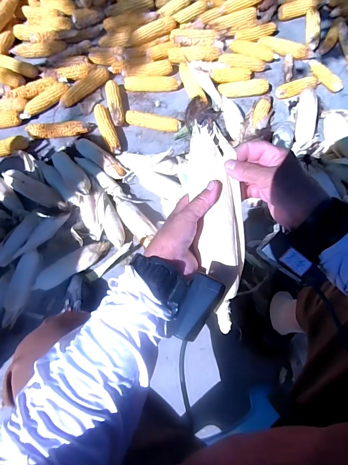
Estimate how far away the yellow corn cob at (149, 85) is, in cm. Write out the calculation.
Endpoints: (123, 84), (181, 84)
Actual size ≈ 21.1 cm
Size in the image = 181 - 123 = 58 px
Focal length ≈ 280 px
Depth = focal length × actual size / size in the image = 280 × 21.1 / 58 = 101.9 cm
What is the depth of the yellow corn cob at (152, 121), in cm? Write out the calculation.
Endpoints: (125, 116), (180, 127)
Actual size ≈ 19.7 cm
Size in the image = √((180 - 125)² + (127 - 116)²) = 56 px
Depth = focal length × actual size / size in the image = 280 × 19.7 / 56 = 98.5 cm
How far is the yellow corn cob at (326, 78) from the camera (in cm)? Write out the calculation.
Endpoints: (308, 61), (341, 90)
Actual size ≈ 15.2 cm
Size in the image = √((341 - 308)² + (90 - 61)²) = 44 px
Depth = focal length × actual size / size in the image = 280 × 15.2 / 44 = 96.7 cm
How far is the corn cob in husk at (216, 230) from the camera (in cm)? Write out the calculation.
Endpoints: (199, 97), (228, 332)
Actual size ≈ 29.7 cm
Size in the image = √((228 - 199)² + (332 - 97)²) = 237 px
Depth = focal length × actual size / size in the image = 280 × 29.7 / 237 = 35.1 cm
